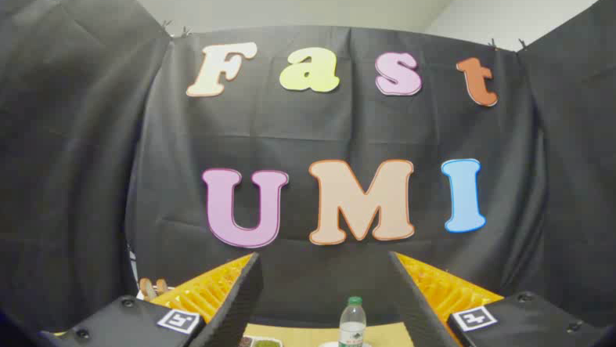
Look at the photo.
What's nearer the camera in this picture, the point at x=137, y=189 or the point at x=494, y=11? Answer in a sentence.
That's the point at x=137, y=189.
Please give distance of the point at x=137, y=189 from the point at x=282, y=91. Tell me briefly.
71.5 cm or so.
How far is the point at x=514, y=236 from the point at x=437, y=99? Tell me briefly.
68.1 cm or so.
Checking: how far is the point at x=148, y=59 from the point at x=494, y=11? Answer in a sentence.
My estimate is 208.3 cm.
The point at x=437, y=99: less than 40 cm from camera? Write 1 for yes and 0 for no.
0
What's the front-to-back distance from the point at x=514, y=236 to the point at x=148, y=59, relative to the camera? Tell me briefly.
20.9 cm behind.
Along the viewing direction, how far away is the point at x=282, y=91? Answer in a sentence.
It's about 90.2 cm away.
